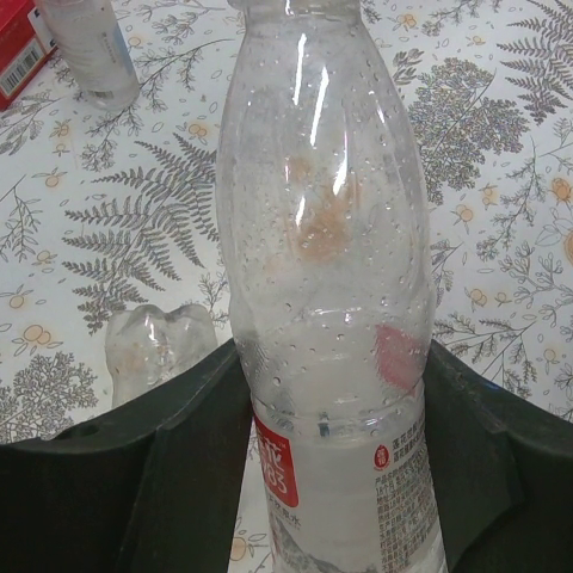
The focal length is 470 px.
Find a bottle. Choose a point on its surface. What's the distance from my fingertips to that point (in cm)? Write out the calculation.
Where the fingertips would meet: pixel (337, 347), depth ≈ 14.9 cm
Bottle: pixel (84, 26), depth ≈ 27.8 cm
Forward = object depth − fingertip depth = 27.8 − 14.9 = 12.9 cm
Right of the fingertips ≈ -15.4 cm
Down from the fingertips ≈ -17.7 cm
Distance = √(forward² + right² + down²) = √(12.9² + (-15.4)² + (-17.7)²) = 26.8 cm
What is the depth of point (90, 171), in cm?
33.1
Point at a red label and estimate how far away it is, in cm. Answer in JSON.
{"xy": [277, 466], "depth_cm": 12.1}
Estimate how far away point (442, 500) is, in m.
0.113
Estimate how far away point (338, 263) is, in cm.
11.3
